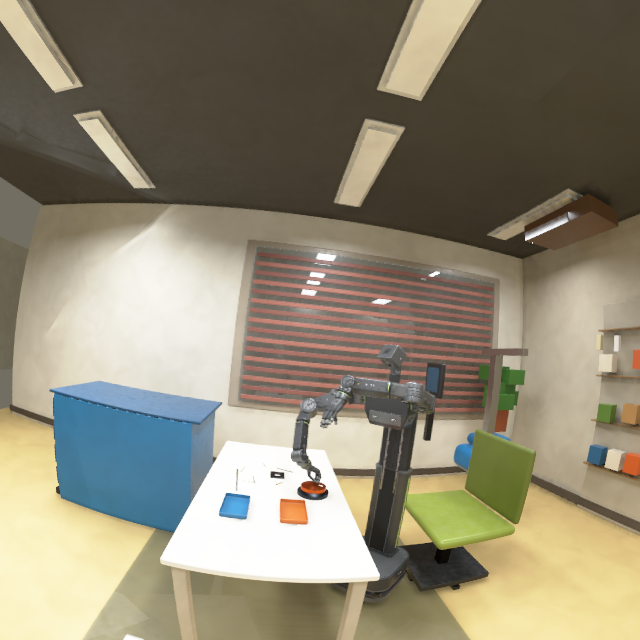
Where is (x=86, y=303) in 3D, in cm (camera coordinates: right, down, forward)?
(-305.1, -21.6, 345.1)

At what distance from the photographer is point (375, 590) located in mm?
1408

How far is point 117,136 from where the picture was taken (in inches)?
84.73

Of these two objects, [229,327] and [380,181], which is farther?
[229,327]

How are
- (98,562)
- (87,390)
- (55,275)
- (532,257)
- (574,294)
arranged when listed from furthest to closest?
(532,257) > (55,275) > (574,294) > (87,390) > (98,562)

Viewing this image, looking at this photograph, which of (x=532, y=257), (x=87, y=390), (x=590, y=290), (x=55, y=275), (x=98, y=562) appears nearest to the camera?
(x=98, y=562)

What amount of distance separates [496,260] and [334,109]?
337.0 cm

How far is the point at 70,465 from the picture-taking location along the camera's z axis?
6.181ft

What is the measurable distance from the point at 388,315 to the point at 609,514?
3514mm

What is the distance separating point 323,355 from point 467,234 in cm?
241.9

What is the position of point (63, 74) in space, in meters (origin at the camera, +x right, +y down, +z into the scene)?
(-1.755, -1.679, 1.237)

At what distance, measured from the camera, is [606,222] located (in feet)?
6.874

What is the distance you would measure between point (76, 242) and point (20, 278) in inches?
197.42

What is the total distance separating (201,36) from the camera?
124.9cm

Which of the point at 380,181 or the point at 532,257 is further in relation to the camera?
the point at 532,257

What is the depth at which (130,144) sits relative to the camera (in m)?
2.326

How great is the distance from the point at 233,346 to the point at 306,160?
2176 mm

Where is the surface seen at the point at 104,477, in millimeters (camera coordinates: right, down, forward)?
(-1684, 1231, 1920)

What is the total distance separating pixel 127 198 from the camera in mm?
3512

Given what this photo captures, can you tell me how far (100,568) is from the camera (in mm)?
1260

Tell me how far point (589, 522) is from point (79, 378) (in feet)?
20.242

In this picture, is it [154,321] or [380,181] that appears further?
[154,321]

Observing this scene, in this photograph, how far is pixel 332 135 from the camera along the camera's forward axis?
7.367ft
